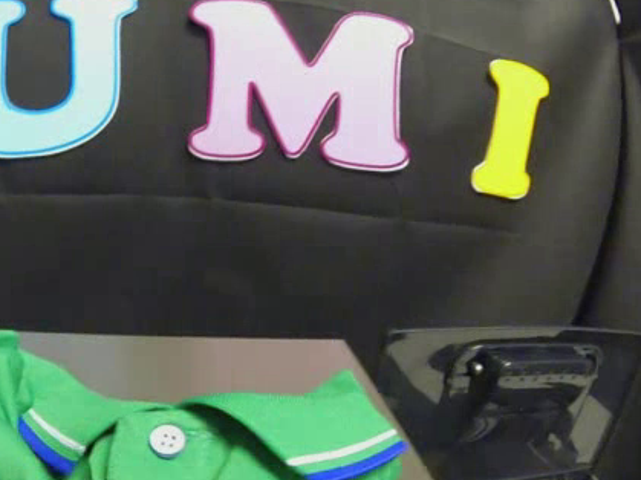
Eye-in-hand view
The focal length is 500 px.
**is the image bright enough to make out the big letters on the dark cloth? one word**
Yes

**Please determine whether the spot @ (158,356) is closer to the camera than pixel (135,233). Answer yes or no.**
yes

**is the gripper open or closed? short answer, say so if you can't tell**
Can't tell, no jaws clearly visible

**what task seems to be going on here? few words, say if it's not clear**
Not clear, maybe handling clothing

